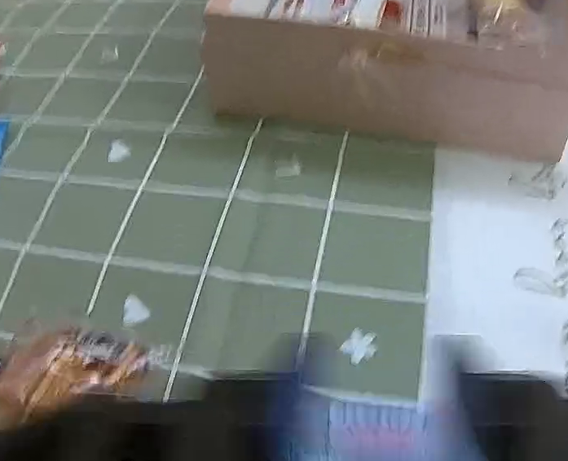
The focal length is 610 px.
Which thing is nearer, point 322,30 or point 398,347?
point 398,347

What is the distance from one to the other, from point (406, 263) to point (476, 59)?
10.4 cm

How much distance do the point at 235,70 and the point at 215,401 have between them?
0.253m

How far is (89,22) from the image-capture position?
17.00 inches

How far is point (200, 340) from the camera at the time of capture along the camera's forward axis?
253mm

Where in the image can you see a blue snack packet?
[369,455]

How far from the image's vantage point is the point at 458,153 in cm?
31.3

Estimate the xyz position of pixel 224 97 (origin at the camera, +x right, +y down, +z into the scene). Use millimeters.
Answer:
(-34, -74, 335)

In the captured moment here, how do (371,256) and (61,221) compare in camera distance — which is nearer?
(371,256)

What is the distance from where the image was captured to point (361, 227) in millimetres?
285

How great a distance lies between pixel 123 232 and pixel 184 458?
23.1 centimetres

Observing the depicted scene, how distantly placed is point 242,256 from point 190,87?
0.455ft

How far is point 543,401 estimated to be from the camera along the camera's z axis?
0.085 metres

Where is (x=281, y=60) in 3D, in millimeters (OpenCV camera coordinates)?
(-3, -87, 305)

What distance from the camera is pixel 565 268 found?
25.9 centimetres

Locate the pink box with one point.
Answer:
(393, 85)

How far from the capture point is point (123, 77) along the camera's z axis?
1.247ft

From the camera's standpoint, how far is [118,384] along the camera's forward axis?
186 millimetres
